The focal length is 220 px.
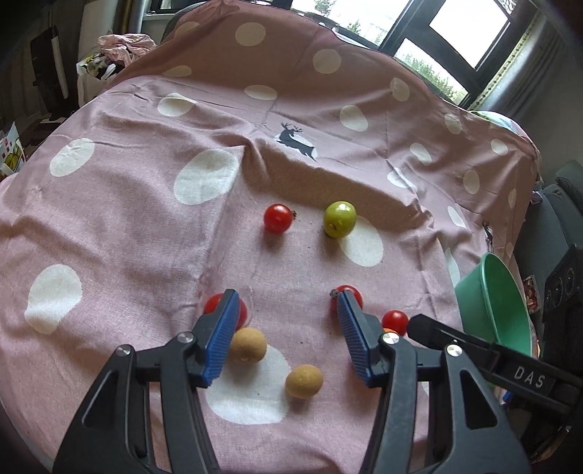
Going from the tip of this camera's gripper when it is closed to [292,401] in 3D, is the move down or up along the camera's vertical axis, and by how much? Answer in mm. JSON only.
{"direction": "down", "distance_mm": 82}

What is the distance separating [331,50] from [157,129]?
1.345 feet

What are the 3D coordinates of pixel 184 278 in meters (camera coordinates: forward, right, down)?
(0.127, -0.068, 0.025)

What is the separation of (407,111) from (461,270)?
0.392 meters

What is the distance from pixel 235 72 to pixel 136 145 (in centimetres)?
29.8

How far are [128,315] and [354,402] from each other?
0.589 feet

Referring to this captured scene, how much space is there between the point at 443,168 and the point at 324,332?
1.735 feet

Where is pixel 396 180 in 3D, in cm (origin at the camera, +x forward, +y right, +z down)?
(33.5, 17.3, -9.6)

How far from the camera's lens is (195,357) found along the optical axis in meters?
0.069

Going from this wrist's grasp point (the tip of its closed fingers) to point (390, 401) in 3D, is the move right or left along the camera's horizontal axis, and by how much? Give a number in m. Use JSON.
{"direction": "right", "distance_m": 0.028}

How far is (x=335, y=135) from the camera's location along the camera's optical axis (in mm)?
363

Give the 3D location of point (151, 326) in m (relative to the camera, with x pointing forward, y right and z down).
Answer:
(0.109, -0.086, 0.053)

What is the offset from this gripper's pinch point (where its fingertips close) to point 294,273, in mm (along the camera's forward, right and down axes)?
(63, 2, -4)

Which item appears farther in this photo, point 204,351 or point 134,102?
point 134,102

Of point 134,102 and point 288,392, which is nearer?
point 288,392

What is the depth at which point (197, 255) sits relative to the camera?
0.138 meters

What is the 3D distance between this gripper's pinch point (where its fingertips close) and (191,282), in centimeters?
6.3

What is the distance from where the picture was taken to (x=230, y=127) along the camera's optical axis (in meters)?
0.250

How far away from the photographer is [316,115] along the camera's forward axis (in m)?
0.367

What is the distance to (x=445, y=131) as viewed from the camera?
45.1cm

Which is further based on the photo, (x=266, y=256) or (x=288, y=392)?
(x=266, y=256)

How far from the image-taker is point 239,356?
4.84 inches

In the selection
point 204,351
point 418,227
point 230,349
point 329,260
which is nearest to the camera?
point 204,351

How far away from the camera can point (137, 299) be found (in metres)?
0.121

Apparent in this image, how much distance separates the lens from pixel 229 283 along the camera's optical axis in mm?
166

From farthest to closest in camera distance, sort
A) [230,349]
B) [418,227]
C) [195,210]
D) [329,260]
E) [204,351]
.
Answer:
[418,227] → [329,260] → [195,210] → [230,349] → [204,351]

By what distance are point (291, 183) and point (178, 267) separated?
6.00 inches
